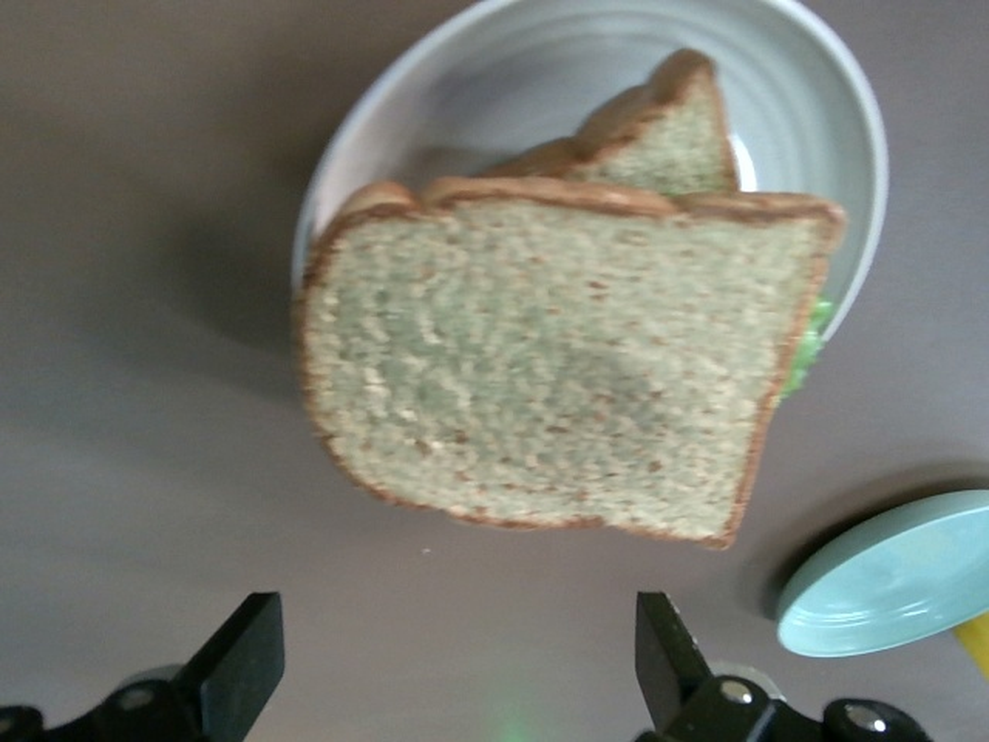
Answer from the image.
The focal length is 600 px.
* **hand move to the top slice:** Right: 2.6 cm / up: 6.6 cm / back: 1.1 cm.
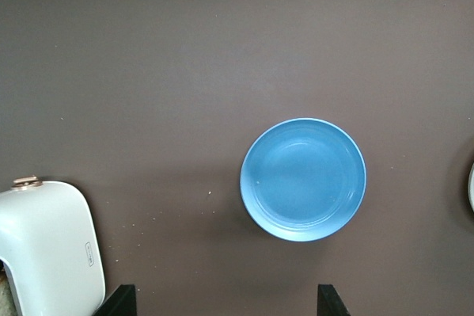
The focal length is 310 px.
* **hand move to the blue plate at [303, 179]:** Right: 10.1 cm / up: 2.4 cm / forward: 33.8 cm.
